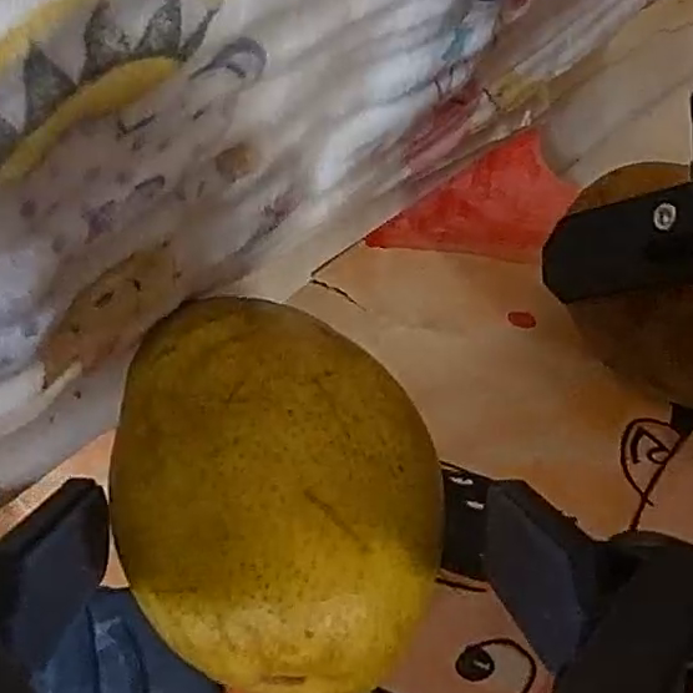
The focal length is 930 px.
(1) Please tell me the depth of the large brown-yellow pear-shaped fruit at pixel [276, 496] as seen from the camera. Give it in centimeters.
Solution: 12.3 centimeters
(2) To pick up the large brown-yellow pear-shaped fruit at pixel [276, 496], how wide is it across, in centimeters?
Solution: 5.0 centimeters
